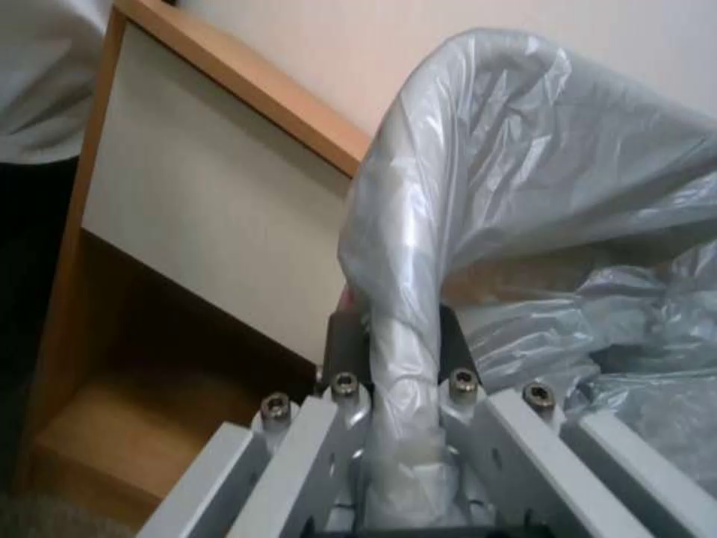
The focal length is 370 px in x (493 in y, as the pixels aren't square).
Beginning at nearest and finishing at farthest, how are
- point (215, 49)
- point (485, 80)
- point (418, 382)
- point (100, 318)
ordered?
point (418, 382) → point (485, 80) → point (215, 49) → point (100, 318)

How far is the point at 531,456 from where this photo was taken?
7.3 centimetres

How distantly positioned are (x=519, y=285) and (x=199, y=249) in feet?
0.933

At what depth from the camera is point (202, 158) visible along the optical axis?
32.4 cm

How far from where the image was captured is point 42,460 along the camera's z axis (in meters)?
0.424

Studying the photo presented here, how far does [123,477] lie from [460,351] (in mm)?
484

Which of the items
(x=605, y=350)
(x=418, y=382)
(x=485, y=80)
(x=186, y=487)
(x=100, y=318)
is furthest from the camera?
(x=100, y=318)

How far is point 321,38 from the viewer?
59.3 cm

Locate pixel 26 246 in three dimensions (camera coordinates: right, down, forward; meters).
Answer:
(-0.471, -0.028, 0.509)

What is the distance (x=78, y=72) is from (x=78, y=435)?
0.319 m

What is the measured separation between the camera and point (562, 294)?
0.190m

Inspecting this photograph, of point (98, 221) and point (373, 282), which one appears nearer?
point (373, 282)

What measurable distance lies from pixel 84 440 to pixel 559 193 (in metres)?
0.543

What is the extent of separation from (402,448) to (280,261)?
28.0 centimetres

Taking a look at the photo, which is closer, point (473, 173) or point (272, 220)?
point (473, 173)

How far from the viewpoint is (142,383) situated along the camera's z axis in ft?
1.761

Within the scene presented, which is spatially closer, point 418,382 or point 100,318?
point 418,382

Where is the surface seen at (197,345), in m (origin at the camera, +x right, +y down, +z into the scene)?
(-0.287, 0.097, 0.647)

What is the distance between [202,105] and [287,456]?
29.6 centimetres

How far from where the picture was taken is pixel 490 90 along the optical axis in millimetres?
138

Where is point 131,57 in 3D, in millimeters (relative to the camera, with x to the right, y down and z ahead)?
(-187, -134, 297)

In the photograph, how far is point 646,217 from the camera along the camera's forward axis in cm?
16.8

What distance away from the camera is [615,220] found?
16.7 cm
